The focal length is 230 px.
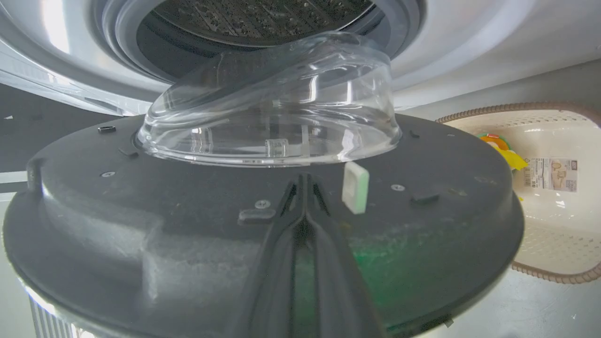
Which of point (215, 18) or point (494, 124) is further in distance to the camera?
point (494, 124)

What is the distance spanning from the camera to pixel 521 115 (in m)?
0.343

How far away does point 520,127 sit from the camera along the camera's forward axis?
41.9 centimetres

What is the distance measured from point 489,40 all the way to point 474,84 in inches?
7.47

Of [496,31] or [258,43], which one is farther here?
[258,43]

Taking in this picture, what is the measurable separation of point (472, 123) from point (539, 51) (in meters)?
0.176

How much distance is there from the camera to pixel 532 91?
1.235ft

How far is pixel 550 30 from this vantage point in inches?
7.89

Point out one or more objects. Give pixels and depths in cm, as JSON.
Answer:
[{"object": "perforated drum", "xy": [263, 14], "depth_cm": 40.6}]

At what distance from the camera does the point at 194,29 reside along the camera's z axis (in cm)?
34.8

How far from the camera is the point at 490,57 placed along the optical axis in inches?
10.72

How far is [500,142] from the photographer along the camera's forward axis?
40.4 centimetres

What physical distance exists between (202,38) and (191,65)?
0.178 feet

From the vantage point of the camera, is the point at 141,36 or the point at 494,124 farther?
the point at 494,124

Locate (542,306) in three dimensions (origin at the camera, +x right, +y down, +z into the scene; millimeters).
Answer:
(468, 272, 415)

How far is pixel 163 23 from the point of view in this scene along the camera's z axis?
0.963ft

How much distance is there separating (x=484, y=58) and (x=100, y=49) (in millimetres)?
429

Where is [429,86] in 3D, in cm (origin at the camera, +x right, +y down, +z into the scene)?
(22.8, -14.0, 40.2)
